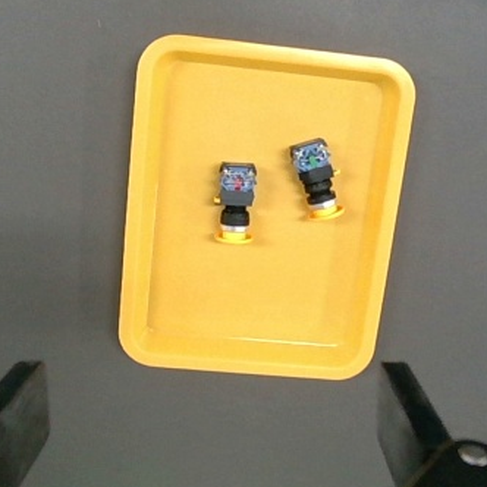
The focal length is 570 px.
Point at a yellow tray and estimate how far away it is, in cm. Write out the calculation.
Pixel: (285, 304)
Opposite edges: (245, 371), (280, 47)
Apparent size = √((280 - 245)² + (371 - 47)²) = 326 px
Real size ≈ 33.2 cm
Distance = focal length · real size / apparent size = 570 · 33.2 / 326 = 58.0 cm
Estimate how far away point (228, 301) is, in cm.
60.5
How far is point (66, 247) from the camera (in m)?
0.59
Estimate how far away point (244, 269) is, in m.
0.60
